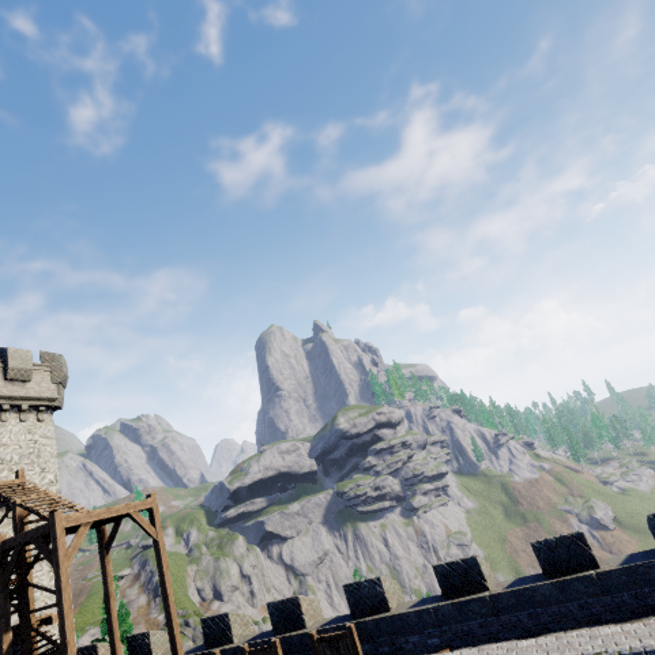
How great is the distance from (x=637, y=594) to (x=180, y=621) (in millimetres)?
62981

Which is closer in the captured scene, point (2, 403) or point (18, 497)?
point (18, 497)

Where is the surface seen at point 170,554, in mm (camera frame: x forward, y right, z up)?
(78111, -29018, -41525)

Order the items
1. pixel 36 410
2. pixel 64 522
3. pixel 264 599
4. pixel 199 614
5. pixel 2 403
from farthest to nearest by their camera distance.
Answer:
pixel 264 599, pixel 199 614, pixel 36 410, pixel 2 403, pixel 64 522

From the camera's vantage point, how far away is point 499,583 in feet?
42.2

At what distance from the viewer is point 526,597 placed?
11.9m

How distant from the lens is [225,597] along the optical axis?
73.5m

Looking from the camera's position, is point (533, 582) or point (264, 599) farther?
point (264, 599)

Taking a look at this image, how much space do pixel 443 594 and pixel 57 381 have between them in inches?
923

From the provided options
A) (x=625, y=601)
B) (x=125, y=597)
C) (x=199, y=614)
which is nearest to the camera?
(x=625, y=601)

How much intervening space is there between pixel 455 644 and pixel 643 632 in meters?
5.72

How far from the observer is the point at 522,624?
11842 mm

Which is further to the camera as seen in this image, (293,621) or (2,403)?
(2,403)

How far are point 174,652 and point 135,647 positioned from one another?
3.31 metres

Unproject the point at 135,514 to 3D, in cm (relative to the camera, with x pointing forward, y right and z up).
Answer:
(1547, -707, -679)

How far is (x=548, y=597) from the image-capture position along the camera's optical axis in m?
11.7

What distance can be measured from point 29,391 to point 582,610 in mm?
26425

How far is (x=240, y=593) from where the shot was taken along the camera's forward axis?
7489 cm

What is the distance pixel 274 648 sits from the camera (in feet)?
34.7

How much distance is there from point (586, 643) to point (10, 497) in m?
19.7

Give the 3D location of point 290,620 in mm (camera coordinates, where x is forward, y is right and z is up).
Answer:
(14465, -1305, -9683)

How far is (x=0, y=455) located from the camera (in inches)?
831

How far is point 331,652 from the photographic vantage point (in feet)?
33.1
